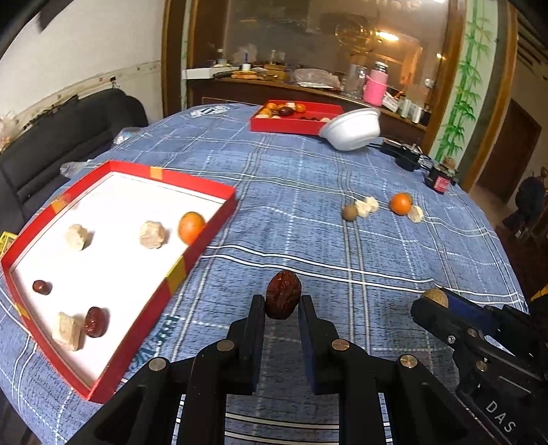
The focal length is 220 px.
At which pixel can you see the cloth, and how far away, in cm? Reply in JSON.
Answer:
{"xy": [312, 206], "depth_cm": 29.5}

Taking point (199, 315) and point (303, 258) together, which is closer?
point (199, 315)

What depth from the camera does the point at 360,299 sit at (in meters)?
0.194

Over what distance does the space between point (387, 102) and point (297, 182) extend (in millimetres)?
698

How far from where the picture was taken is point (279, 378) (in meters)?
0.133

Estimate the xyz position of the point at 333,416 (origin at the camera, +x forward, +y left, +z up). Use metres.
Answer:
(0.110, -0.043, -0.137)

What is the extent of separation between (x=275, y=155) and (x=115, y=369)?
0.394 meters

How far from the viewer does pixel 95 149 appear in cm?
85.0

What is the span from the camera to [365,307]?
187 millimetres

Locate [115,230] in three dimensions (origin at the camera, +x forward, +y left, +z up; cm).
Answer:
(21.9, 19.0, -0.4)

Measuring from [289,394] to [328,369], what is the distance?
92 millimetres

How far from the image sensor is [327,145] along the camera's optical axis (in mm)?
490

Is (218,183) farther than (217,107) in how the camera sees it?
No

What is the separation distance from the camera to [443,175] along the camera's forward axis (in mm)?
390

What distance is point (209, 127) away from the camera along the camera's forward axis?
1.666 feet

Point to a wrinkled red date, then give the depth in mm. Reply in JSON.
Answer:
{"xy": [283, 295], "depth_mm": 117}

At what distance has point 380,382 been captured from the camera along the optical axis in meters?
0.057

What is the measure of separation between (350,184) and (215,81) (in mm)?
954

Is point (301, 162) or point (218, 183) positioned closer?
point (218, 183)
